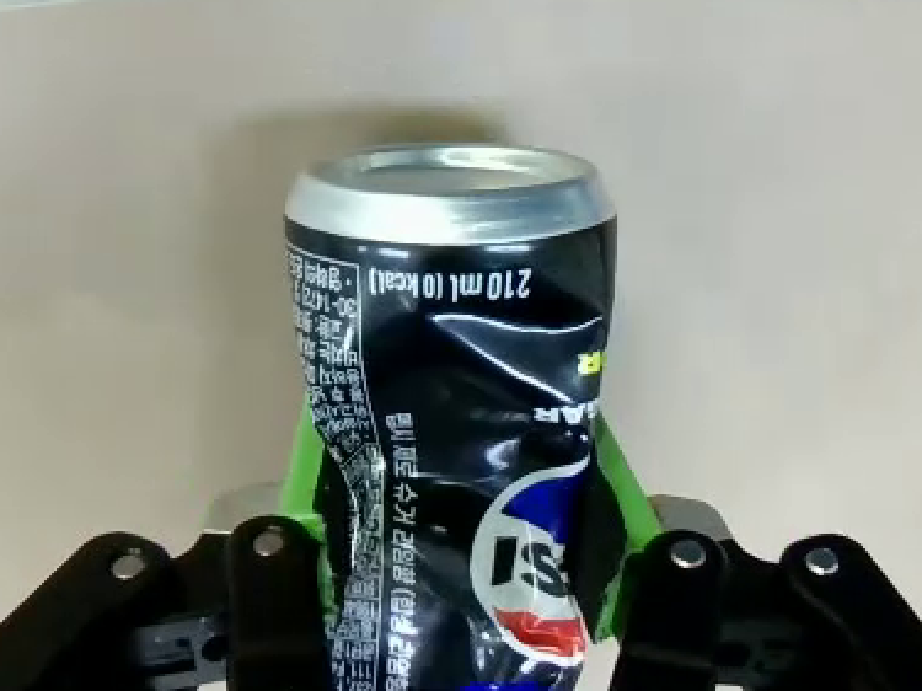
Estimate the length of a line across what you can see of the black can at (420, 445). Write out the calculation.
Real size ≈ 3.9 cm
Edges: (323, 445), (591, 445)
Size in pixels = 591 - 323 = 268 px
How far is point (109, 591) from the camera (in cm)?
9.6
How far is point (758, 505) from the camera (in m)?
0.200
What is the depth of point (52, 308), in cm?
15.7
